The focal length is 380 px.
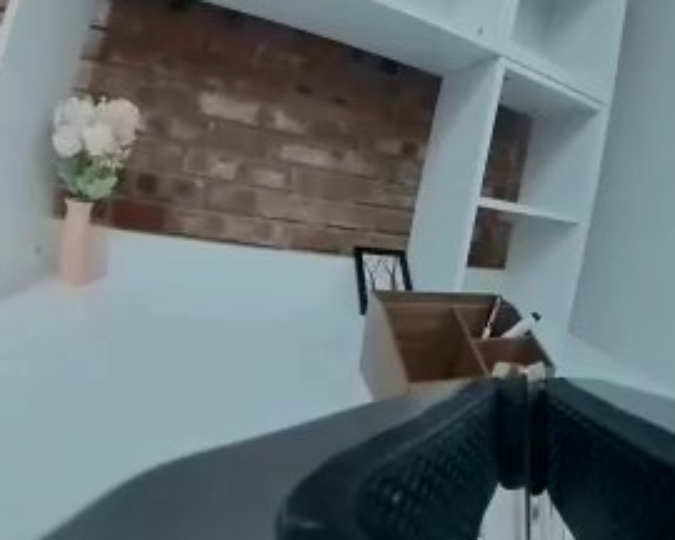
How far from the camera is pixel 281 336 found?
2.013ft

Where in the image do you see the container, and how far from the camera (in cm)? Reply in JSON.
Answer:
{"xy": [443, 333], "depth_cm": 48.7}

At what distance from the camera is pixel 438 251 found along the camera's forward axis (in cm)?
68.7

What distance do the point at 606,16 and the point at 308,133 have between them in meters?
0.718

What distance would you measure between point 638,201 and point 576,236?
0.404 metres

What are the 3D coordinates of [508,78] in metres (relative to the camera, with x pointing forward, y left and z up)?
(0.577, -0.288, 0.349)

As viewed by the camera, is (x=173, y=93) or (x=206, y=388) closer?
(x=206, y=388)

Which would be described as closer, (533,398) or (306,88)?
(533,398)

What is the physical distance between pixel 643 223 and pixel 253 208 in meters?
1.001

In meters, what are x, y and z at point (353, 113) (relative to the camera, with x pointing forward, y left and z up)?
(0.810, -0.020, 0.338)

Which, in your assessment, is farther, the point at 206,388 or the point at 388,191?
the point at 388,191

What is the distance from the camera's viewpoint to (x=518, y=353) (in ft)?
1.489

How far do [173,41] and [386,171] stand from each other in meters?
0.523

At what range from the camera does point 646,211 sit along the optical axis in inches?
31.02

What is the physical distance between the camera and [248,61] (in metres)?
0.748

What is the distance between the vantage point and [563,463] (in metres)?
0.085

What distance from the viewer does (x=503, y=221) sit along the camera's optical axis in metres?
0.945

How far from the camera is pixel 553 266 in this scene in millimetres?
713
